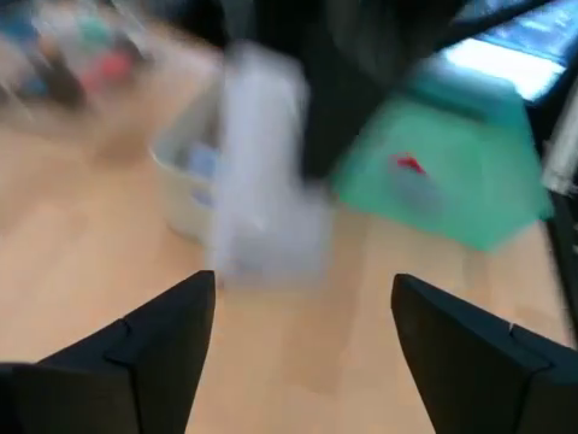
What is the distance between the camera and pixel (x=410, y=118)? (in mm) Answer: 537 mm
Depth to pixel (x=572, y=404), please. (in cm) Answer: 5.2 cm
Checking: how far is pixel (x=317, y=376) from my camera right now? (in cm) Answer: 27.8 cm
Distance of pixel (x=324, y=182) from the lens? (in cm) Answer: 11.9 cm
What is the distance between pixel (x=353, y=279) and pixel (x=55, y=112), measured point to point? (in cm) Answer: 35.6 cm
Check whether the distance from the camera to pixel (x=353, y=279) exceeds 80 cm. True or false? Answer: false
